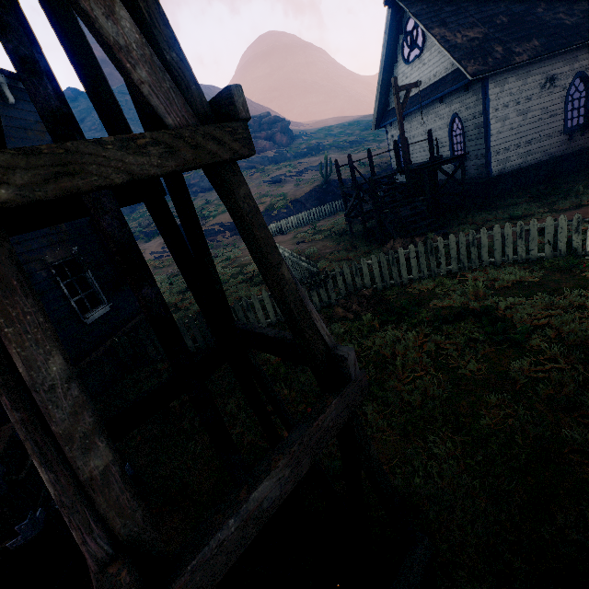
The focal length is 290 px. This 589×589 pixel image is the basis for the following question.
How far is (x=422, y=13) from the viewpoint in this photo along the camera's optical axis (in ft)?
43.8

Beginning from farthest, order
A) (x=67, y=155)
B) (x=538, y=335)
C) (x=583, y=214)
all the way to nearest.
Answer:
1. (x=583, y=214)
2. (x=538, y=335)
3. (x=67, y=155)

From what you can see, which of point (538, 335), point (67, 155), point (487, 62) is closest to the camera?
point (67, 155)

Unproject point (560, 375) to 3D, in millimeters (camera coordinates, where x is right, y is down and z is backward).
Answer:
(3464, 1062, -3842)

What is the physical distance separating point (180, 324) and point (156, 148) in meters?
7.09

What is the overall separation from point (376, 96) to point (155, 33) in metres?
22.5

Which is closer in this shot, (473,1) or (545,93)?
(545,93)

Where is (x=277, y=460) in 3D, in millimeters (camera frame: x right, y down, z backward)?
(-79, 767, -1359)

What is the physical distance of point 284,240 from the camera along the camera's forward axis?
18766 millimetres

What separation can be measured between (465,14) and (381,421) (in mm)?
17753

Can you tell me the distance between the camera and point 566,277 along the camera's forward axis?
607 centimetres

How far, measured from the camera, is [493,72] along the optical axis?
445 inches

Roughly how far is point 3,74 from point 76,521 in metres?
9.32

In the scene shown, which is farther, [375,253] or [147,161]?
[375,253]

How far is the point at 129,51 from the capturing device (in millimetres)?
998

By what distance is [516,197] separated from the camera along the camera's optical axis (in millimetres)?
12594

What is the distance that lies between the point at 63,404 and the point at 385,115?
79.7 ft

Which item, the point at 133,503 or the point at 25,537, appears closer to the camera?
the point at 133,503

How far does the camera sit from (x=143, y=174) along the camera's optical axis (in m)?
1.00

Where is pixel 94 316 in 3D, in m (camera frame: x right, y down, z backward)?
(-4.89, 0.53, -7.20)

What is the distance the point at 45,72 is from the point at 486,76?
15.7 metres

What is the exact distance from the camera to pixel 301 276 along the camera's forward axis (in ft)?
34.7

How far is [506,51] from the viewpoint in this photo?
11562 millimetres
